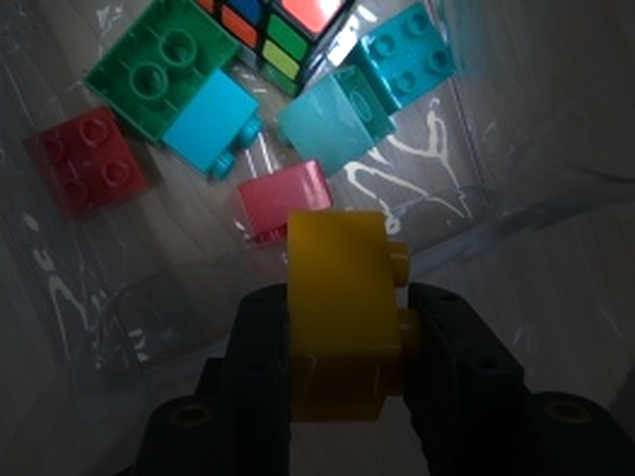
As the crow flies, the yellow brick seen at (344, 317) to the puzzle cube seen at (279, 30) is 11.6 cm.
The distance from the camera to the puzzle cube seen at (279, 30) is 16.8 cm.
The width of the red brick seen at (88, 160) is 3.1 cm.
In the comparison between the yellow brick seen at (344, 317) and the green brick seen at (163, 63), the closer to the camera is the yellow brick.
